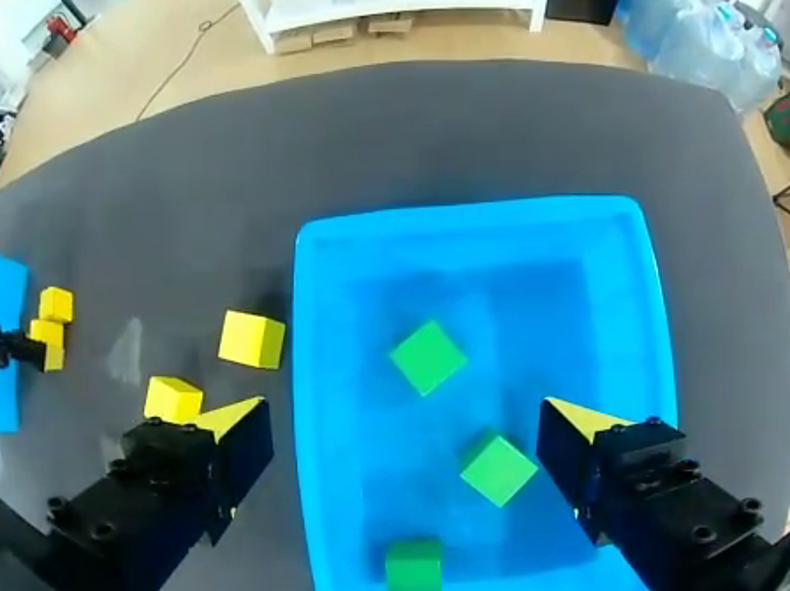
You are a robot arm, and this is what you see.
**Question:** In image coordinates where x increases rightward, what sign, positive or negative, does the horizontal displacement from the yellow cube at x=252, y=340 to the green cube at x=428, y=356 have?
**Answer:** positive

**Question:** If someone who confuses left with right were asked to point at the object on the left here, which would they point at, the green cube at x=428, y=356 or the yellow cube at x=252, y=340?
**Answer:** the green cube

